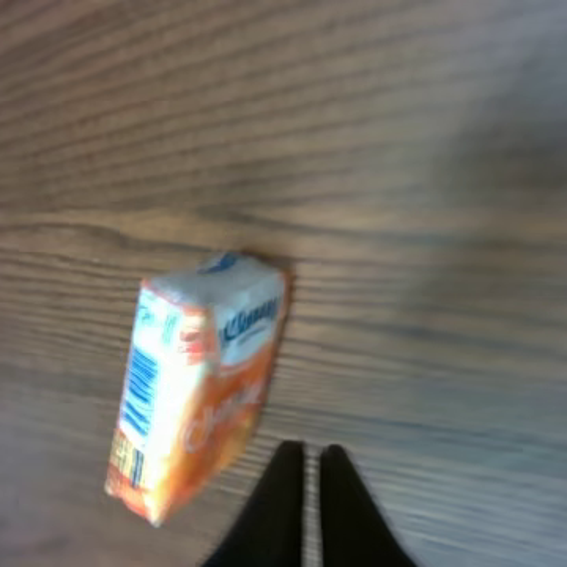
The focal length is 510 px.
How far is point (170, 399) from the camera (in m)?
0.14
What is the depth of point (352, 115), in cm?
16.0
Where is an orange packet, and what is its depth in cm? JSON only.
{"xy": [211, 309], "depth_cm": 14.0}
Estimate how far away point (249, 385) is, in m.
0.17
